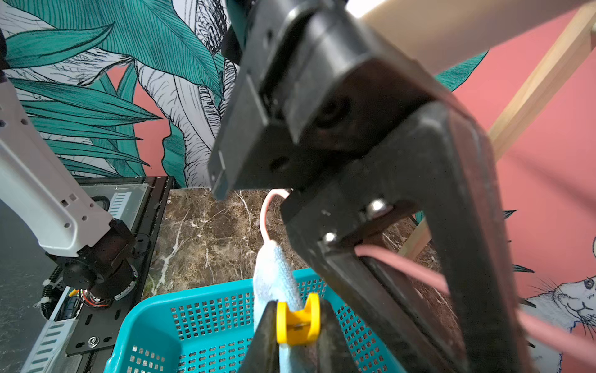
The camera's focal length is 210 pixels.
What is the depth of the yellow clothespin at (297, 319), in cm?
8.1
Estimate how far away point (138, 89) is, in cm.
47.4
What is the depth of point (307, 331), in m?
0.082
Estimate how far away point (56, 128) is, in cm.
48.3
